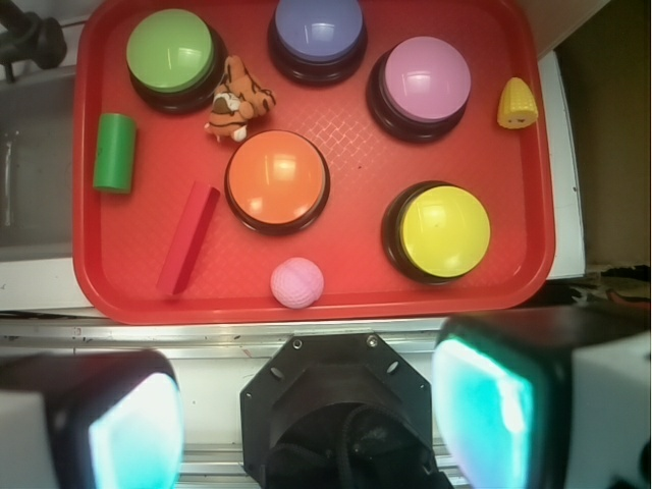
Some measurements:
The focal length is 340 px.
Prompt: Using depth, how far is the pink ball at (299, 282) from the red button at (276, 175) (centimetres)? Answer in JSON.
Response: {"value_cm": 8.4}

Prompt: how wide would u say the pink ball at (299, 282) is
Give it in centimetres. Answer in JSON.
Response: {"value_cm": 4.0}

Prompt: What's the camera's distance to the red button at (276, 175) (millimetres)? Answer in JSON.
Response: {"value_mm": 255}

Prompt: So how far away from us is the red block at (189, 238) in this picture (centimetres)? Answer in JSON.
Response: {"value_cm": 26.6}

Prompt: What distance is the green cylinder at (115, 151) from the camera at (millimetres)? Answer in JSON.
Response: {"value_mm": 269}

